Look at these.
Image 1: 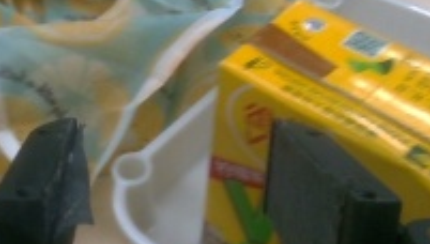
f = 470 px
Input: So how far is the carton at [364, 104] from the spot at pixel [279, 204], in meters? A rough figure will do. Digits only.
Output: 0.04
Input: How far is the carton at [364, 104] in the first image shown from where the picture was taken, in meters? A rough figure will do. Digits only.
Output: 0.12
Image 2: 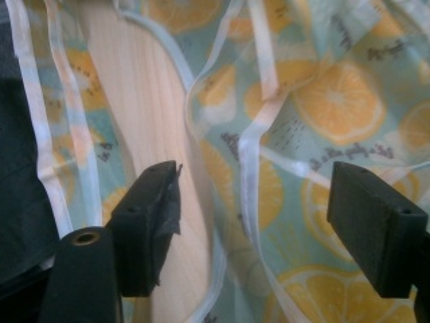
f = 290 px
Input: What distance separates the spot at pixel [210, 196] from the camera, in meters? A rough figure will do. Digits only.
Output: 0.13
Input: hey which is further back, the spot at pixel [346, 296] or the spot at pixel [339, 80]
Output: spot at pixel [339, 80]
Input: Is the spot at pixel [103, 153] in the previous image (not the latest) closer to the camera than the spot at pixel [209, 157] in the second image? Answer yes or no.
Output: no
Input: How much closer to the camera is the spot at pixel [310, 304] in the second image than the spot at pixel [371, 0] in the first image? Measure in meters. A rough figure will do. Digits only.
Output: 0.19
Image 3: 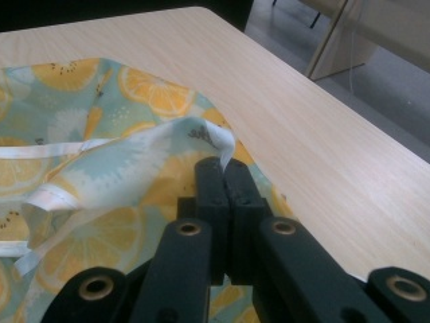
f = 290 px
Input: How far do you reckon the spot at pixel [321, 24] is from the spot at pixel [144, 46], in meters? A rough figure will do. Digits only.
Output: 2.24
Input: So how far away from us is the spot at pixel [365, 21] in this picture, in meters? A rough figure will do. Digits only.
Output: 1.42
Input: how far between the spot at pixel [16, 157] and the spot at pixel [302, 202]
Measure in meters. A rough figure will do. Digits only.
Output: 0.26
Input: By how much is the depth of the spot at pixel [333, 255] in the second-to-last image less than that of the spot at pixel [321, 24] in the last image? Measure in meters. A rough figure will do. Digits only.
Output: 2.18
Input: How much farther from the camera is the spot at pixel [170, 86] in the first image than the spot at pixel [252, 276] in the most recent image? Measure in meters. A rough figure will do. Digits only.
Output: 0.15
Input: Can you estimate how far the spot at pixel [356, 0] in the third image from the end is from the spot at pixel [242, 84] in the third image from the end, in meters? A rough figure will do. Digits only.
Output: 0.19
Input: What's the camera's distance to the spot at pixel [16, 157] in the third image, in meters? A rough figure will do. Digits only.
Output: 0.22
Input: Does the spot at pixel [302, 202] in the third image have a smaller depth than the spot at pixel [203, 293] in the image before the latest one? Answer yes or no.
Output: no
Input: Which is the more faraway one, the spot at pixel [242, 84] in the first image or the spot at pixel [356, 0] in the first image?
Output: spot at pixel [356, 0] in the first image
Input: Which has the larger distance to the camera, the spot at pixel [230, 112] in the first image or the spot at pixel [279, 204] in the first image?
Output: spot at pixel [230, 112] in the first image
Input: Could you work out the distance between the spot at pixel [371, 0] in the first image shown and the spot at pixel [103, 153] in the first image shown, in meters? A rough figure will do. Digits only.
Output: 0.18
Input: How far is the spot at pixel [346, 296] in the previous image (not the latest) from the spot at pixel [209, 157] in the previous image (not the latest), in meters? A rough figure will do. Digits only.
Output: 0.08
